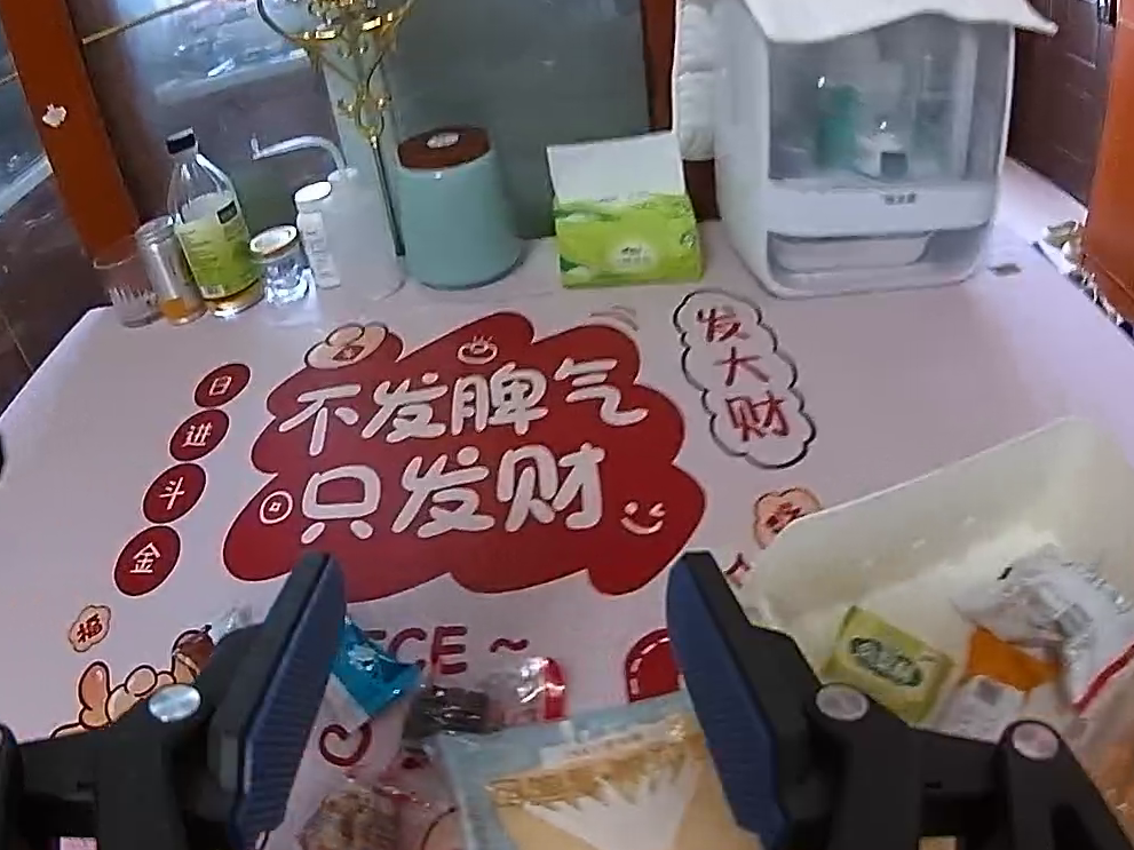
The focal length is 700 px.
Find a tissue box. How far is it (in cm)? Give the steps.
Location: (626, 236)
Edges: (553, 222), (691, 204)
Apparent span = sqrt((691 - 553)^2 + (222 - 204)^2) = 139 px
Actual span: about 12.7 cm
Distance from the camera = focal length * actual span / apparent span = 700 * 12.7 / 139 = 64.0 cm
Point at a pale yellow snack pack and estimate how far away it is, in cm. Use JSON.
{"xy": [617, 842], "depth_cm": 24.2}
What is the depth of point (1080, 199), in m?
2.088
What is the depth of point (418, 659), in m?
0.366
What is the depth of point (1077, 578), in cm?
25.5
